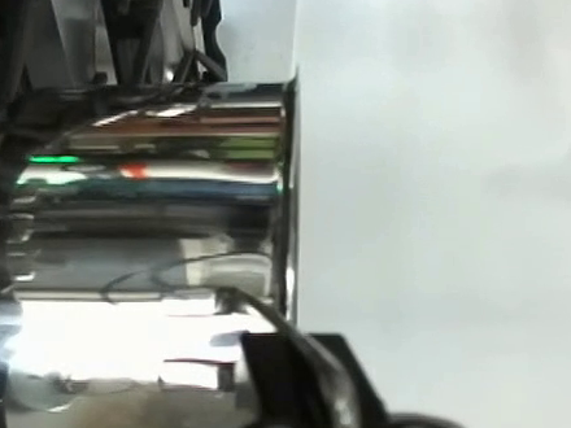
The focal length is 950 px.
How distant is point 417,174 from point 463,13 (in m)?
0.277

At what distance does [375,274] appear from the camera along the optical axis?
92.4 centimetres

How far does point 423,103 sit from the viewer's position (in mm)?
1087

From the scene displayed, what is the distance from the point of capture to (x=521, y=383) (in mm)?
834

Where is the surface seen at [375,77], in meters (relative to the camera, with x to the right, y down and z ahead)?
(0.097, -0.153, 1.127)

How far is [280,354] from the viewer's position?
160 mm

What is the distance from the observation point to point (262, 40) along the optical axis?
3.892ft

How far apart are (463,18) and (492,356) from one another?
48.7cm

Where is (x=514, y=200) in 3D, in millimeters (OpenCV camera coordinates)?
(215, -11, 979)

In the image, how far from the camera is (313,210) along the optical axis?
38.84 inches

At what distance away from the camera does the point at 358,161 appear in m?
1.033

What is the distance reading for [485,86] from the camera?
43.23 inches

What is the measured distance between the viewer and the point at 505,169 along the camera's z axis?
39.67 inches

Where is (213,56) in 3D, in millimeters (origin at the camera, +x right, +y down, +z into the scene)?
(-73, -155, 958)

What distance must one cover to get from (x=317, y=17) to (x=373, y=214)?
346 millimetres
